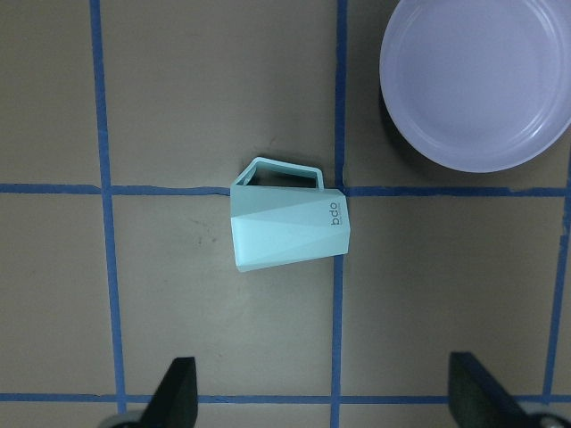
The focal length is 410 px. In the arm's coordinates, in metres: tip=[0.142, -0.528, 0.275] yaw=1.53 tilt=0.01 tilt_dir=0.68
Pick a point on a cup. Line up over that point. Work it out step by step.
Cup: pixel (285, 235)
Where the gripper would land: (301, 250)
Gap right in the picture ≈ -0.014 m
Gap up in the picture ≈ 0.014 m
Picture right, in the arm's axes = (cos(yaw), sin(yaw)) = (cos(1.53), sin(1.53)) = (0.041, 0.999)
Picture up, in the arm's axes = (-sin(yaw), cos(yaw)) = (-0.999, 0.041)
Move = gap right * picture right + gap up * picture up = -0.014 * (0.041, 0.999) + 0.014 * (-0.999, 0.041) = (-0.015, -0.013) m
Goal = tip + move = (0.142, -0.528) + (-0.015, -0.013) = (0.127, -0.541) m
Length of the move = sqrt((-0.015)^2 + (-0.013)^2) = 0.01985 m
Lined up to begin with (within 0.02 m)? 0.01985 < 0.02, so yes
